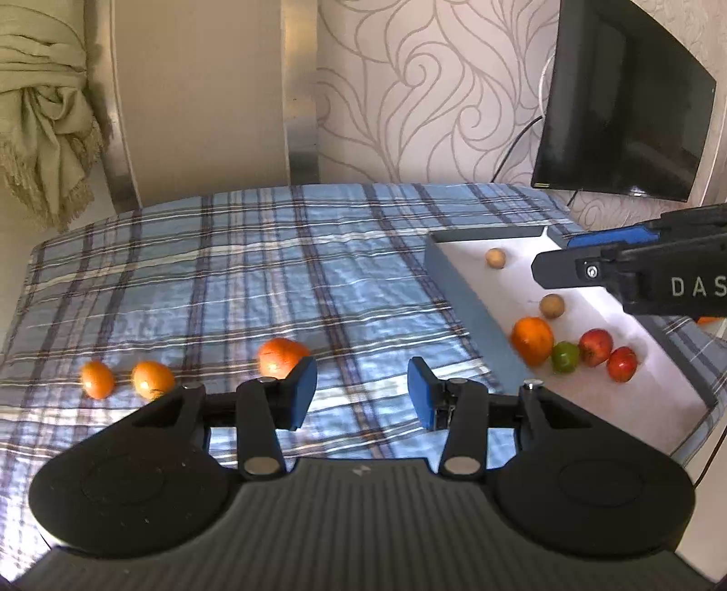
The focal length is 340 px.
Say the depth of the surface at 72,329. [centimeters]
Approximately 26.6 centimetres.
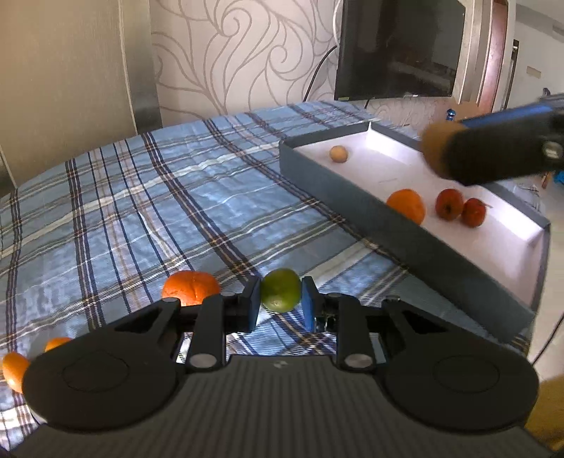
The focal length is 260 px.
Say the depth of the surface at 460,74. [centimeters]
Approximately 120.4 centimetres.
